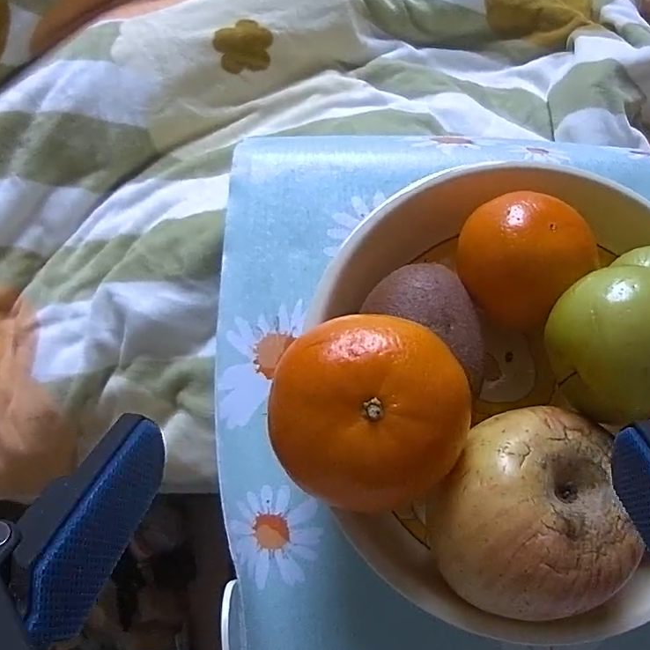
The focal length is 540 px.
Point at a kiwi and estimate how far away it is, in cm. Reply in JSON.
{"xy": [425, 301], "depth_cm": 19.1}
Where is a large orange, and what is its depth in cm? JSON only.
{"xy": [370, 411], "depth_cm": 13.3}
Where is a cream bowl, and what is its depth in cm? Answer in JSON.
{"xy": [386, 222], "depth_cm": 21.6}
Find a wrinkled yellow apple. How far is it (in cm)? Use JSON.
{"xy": [535, 521], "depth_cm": 13.2}
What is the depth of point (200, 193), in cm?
46.2
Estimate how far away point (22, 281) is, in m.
0.424
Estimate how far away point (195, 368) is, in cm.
37.8
